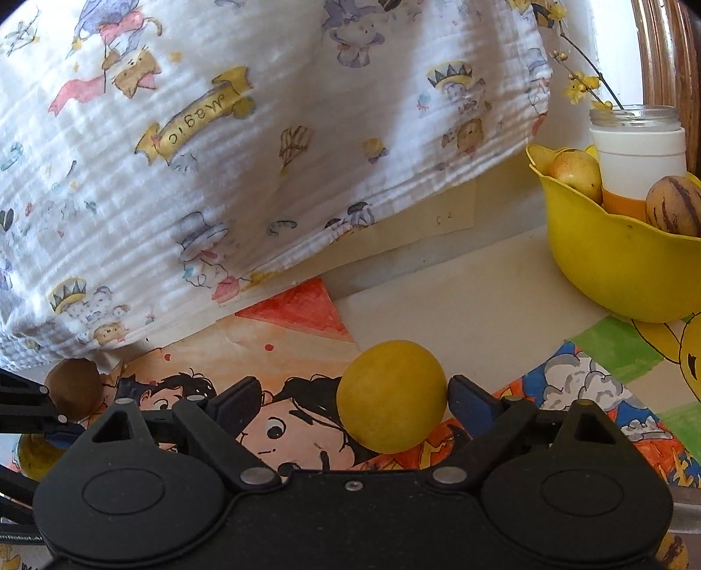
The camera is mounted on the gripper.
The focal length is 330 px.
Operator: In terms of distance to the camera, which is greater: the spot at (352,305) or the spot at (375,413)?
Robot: the spot at (352,305)
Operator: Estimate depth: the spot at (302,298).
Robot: 26.9 centimetres
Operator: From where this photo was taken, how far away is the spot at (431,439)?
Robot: 16.6 centimetres
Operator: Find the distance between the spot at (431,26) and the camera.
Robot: 16.4 centimetres
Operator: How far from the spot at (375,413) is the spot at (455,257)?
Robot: 20.1 centimetres
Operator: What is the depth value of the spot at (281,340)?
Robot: 25.1 centimetres
